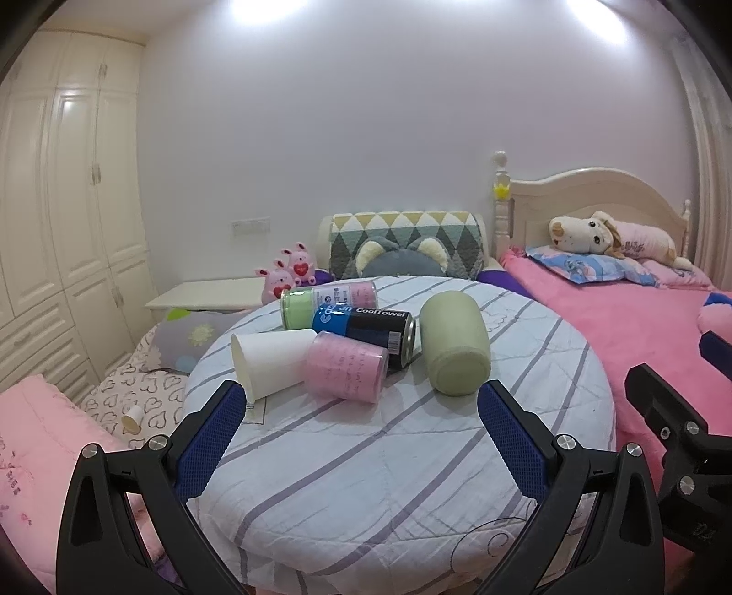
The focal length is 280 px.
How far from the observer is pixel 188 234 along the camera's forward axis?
152.1cm

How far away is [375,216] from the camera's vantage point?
4.060 feet

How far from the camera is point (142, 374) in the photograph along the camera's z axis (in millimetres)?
954

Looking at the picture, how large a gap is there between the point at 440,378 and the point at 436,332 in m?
0.05

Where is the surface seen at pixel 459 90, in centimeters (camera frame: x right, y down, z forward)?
(47.2, -99.6, 99.6)

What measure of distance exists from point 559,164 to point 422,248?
3.022 ft

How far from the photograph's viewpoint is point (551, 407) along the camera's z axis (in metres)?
0.21

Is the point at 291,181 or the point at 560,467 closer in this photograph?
the point at 560,467

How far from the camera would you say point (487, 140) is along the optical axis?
1.07 m

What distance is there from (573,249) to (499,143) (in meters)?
0.60

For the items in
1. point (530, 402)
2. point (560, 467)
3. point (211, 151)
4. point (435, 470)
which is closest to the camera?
point (560, 467)

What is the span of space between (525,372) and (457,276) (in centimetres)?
88.8

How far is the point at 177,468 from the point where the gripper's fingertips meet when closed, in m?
0.09

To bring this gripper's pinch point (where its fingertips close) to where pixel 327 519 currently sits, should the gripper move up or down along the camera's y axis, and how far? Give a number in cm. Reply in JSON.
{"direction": "down", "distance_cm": 11.3}

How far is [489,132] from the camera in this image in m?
1.06

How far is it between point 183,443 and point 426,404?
227 millimetres

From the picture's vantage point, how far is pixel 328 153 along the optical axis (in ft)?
4.02

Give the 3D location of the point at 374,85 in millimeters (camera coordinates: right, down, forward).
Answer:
(68, -1024, 1054)

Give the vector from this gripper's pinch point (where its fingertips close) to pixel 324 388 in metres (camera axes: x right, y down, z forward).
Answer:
(-0.033, 0.046, 0.122)

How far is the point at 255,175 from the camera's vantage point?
4.332ft

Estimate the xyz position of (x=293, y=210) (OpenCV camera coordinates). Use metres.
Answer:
(-0.336, -0.466, 1.368)

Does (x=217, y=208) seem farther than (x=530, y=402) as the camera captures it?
Yes

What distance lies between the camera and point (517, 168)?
43.39 inches

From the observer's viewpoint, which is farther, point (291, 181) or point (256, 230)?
point (256, 230)

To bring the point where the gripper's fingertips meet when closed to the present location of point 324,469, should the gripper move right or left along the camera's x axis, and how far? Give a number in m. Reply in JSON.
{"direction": "left", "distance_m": 0.027}

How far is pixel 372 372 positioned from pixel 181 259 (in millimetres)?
1848

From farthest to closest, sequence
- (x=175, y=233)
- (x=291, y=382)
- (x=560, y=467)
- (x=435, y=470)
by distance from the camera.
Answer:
(x=175, y=233), (x=291, y=382), (x=435, y=470), (x=560, y=467)
